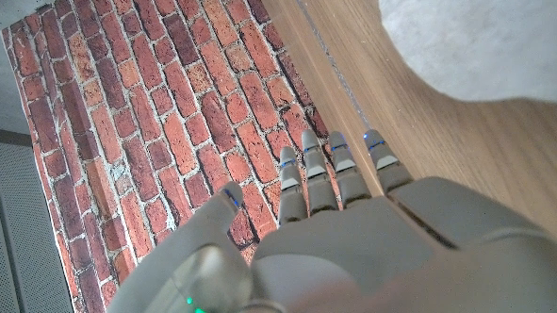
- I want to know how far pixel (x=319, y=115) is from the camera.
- 0.599 metres
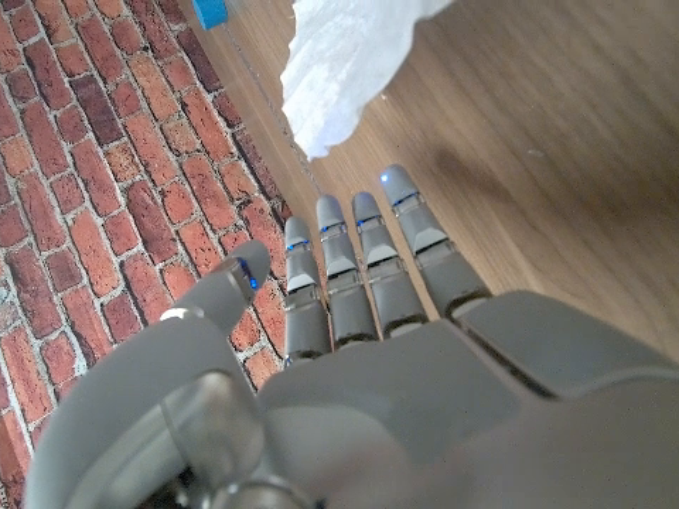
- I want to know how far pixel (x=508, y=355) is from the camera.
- 0.066 metres
